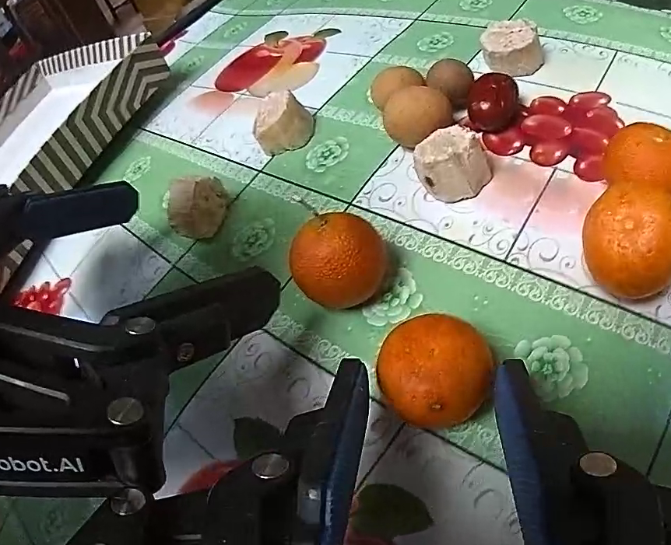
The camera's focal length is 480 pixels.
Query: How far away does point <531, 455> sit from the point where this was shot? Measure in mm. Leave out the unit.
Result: 78
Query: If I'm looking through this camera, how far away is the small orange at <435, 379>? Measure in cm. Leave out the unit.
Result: 11.3
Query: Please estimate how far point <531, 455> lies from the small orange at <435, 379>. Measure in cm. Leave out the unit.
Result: 3.7
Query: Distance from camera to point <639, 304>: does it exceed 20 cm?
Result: no
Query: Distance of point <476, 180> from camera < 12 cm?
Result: no
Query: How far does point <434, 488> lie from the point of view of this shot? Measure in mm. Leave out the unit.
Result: 118
